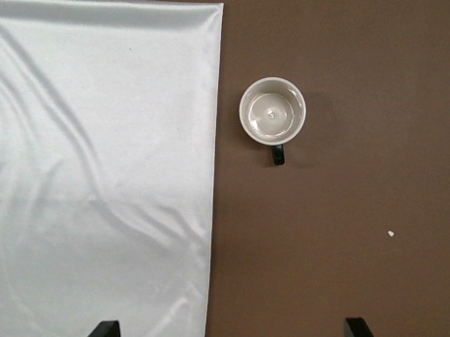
Question: Getting the cloth at [81, 98] to the cup means moving it which way on screen, right or left?
Answer: right

Question: The cup wider than 8 inches? (Y/N)
Answer: N

